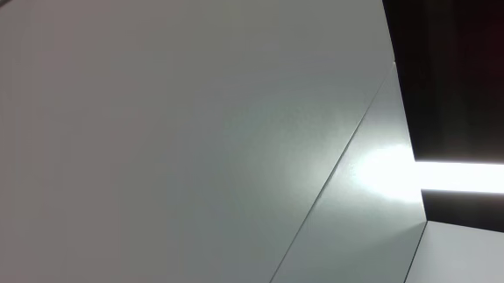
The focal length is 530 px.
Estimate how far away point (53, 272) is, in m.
0.39
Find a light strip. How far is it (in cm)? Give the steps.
Position in the image: (437, 176)
Endpoints: (486, 191), (488, 163)
Size in pixels = √((488 − 486)² + (191 − 163)²) = 28 px
Actual size ≈ 14.5 cm
Distance from the camera = focal length × actual size ÷ size in pixels = 530 × 14.5 ÷ 28 = 274.5 cm
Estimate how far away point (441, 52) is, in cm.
231.1
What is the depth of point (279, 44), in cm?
60.6
